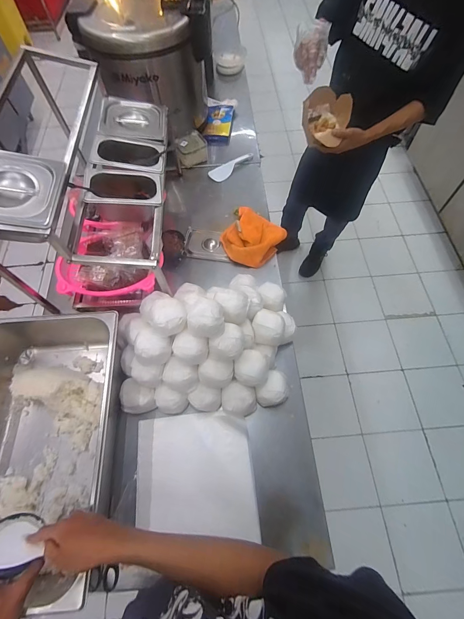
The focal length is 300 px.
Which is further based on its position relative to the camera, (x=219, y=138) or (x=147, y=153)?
(x=219, y=138)

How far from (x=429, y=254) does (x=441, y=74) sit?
1.311 m

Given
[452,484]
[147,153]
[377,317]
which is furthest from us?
[377,317]

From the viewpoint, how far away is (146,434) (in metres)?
0.712

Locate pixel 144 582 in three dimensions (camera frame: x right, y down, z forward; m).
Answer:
(-0.174, 0.544, 0.596)

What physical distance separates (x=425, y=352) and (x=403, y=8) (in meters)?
1.477

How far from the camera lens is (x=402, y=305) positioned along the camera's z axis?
1769 millimetres

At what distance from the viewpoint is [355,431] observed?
4.675 feet

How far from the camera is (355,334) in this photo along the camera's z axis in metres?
1.796

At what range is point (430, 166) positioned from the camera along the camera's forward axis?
1960 mm

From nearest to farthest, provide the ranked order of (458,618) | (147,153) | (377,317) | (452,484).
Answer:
(147,153) < (458,618) < (452,484) < (377,317)

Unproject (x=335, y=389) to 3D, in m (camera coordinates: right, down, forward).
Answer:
(0.521, 0.401, 1.499)

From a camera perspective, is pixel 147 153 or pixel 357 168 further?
pixel 357 168

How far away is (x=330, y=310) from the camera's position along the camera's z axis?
6.074 feet

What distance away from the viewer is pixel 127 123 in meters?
0.828

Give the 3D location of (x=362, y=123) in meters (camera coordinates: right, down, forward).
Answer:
(0.450, -0.641, 1.031)

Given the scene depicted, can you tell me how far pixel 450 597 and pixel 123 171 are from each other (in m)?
1.891

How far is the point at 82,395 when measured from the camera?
730mm

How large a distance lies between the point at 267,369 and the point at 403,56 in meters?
1.007

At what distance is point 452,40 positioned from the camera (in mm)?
813

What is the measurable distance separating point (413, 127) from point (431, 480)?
2.323 m

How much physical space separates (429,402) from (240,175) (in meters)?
1.458
